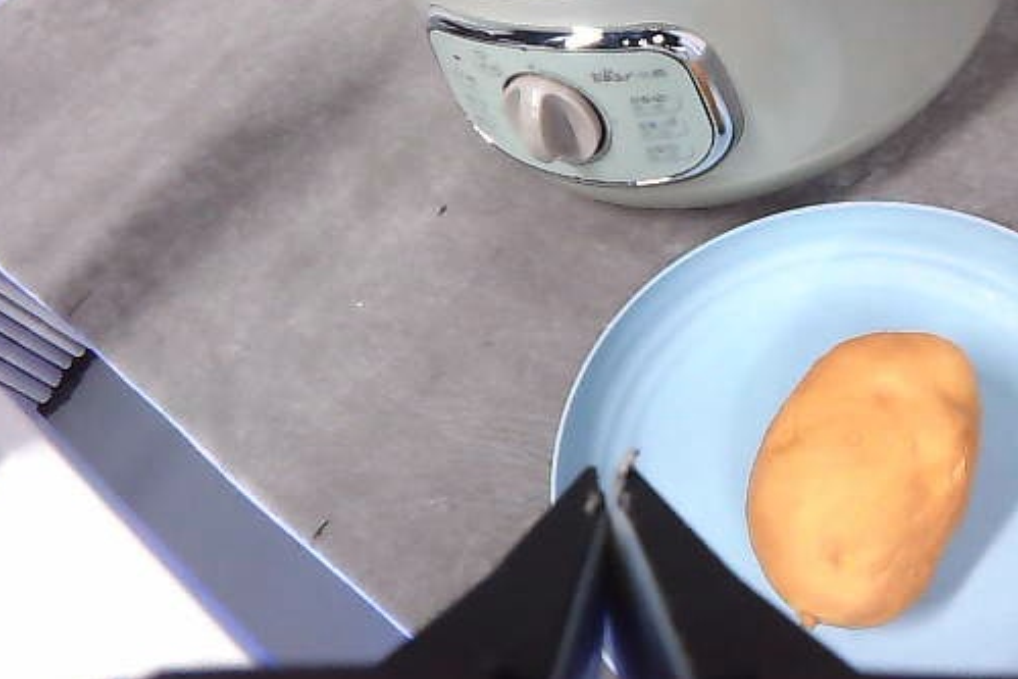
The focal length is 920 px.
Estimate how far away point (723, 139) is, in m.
0.323
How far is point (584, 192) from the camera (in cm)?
39.4
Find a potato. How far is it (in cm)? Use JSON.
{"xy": [863, 469], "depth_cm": 25.9}
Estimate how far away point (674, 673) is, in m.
0.083
